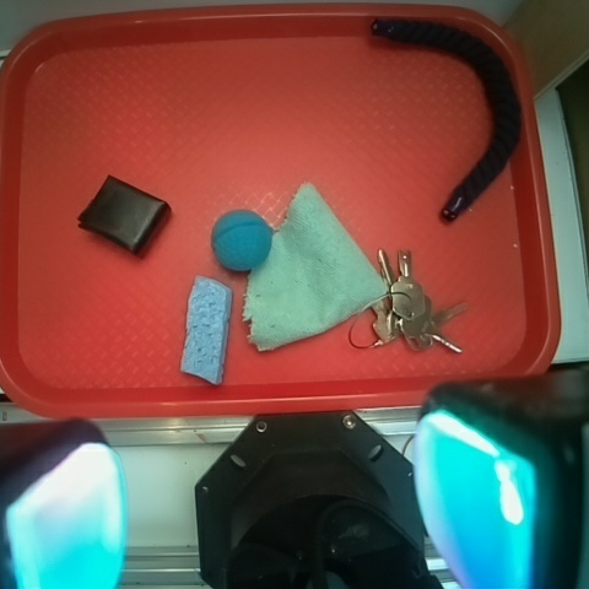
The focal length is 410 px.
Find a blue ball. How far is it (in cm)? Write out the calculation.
Pixel: (241, 238)
Edges: (237, 271), (246, 211)
Apparent size = √((246 − 237)² + (271 − 211)²) = 61 px
Physical size ≈ 3.9 cm
Distance = focal length × physical size ÷ apparent size = 410 × 3.9 ÷ 61 = 26.2 cm
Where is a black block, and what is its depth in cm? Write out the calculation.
Pixel: (123, 212)
Edges: (92, 198), (155, 231)
Apparent size = √((155 − 92)² + (231 − 198)²) = 71 px
Physical size ≈ 4.9 cm
Distance = focal length × physical size ÷ apparent size = 410 × 4.9 ÷ 71 = 28.3 cm
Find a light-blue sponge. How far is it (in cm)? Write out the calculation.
Pixel: (205, 328)
Edges: (200, 378), (213, 279)
Apparent size = √((213 − 200)² + (378 − 279)²) = 100 px
Physical size ≈ 6.6 cm
Distance = focal length × physical size ÷ apparent size = 410 × 6.6 ÷ 100 = 27.1 cm
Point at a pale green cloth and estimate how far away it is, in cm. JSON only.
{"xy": [313, 270], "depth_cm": 27.5}
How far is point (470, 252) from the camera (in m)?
0.30
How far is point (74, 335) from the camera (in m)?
0.28
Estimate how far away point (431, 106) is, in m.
0.30
